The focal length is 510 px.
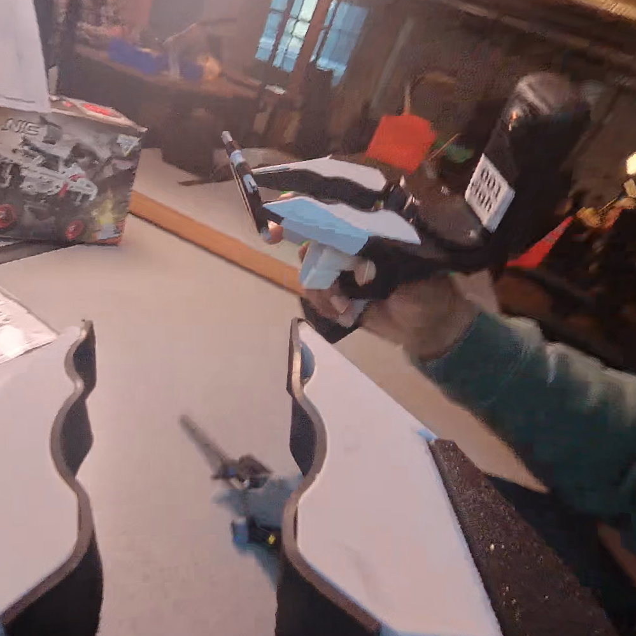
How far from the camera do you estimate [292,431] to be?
109mm

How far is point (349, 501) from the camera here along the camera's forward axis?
8.1 centimetres

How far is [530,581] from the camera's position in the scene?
0.074 meters

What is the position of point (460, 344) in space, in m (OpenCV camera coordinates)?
(0.101, 0.025, 0.427)

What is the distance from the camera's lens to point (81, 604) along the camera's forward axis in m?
0.062

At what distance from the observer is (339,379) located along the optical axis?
0.113 m

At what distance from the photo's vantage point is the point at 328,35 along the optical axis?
5.011 metres

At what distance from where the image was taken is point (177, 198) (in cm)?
81.8

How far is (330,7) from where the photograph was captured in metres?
4.776

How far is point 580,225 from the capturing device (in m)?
5.327
